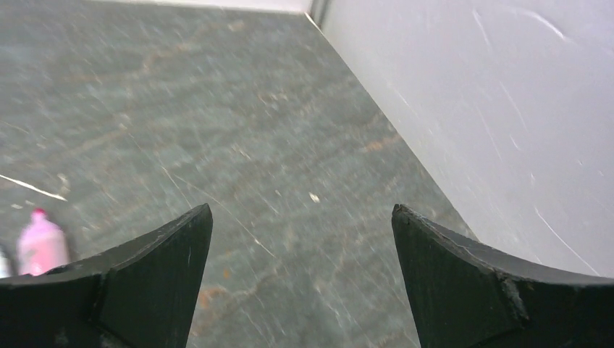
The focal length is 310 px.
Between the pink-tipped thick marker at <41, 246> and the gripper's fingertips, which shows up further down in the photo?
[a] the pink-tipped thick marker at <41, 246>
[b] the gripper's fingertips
[a] the pink-tipped thick marker at <41, 246>
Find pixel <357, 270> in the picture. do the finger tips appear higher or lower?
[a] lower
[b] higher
[b] higher
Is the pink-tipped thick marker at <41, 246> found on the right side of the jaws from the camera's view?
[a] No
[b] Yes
[a] No
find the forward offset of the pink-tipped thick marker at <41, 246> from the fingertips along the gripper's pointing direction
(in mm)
8 millimetres
